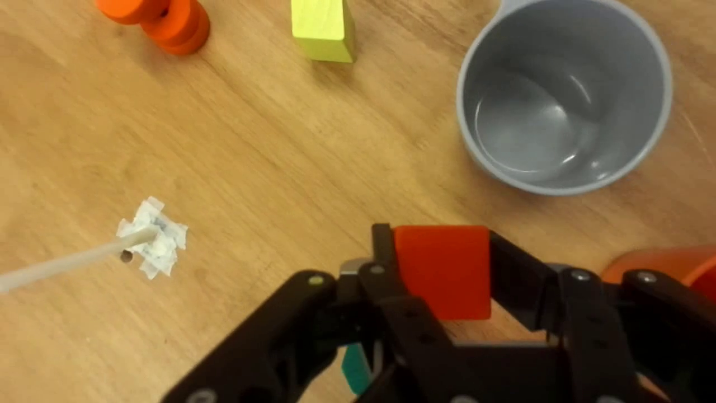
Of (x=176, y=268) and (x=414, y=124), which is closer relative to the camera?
(x=414, y=124)

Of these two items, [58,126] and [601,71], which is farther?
[58,126]

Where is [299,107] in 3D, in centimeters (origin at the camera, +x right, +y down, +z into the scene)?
(-3.7, -6.0, 25.5)

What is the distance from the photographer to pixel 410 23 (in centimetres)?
24.4

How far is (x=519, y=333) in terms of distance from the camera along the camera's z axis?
0.422 feet

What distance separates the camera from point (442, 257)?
140mm

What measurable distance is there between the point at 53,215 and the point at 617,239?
1.179 feet

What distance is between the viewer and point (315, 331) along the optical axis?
0.115 metres

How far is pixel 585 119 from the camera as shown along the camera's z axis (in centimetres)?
22.1

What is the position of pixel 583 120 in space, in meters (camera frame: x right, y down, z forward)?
(0.121, -0.045, 0.222)

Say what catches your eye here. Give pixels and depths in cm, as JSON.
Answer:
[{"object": "red-orange block", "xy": [447, 274], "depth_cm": 14.0}, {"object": "yellow block", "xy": [321, 28], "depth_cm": 21.7}, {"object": "pot", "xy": [528, 134], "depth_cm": 22.8}]

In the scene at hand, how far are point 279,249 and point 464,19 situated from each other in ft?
0.579

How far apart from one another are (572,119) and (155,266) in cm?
27.1

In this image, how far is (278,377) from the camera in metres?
0.093

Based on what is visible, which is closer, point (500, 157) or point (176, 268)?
point (500, 157)

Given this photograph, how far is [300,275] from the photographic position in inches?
4.75

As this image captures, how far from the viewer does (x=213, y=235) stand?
0.265 metres

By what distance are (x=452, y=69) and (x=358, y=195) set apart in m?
0.092
